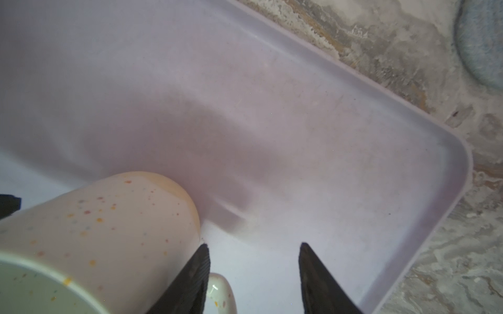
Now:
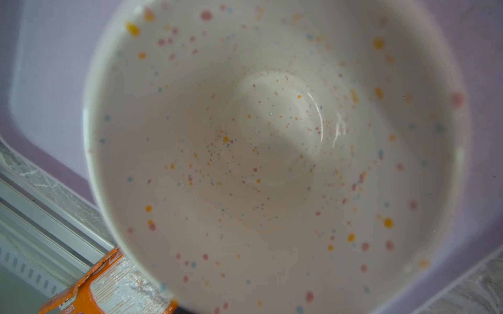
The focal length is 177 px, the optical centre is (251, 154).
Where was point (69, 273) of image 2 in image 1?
out of view
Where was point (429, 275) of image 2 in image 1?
[362, 301]
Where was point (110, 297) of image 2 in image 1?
out of view
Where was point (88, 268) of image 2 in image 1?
out of view
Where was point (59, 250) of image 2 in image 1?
out of view
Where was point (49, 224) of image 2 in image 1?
out of view
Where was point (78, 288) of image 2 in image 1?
out of view
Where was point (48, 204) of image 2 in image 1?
out of view
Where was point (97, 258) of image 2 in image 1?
out of view
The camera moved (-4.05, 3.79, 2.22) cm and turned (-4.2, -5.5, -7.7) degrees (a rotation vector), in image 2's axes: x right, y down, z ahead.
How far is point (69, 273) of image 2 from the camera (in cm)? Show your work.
In image 1: out of view, so can't triangulate
Estimated depth ≈ 20.2 cm
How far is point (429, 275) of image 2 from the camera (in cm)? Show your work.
In image 1: (362, 301)
Lens distortion: small, but non-square pixels can throw off triangulation
Estimated depth ≈ 14.0 cm
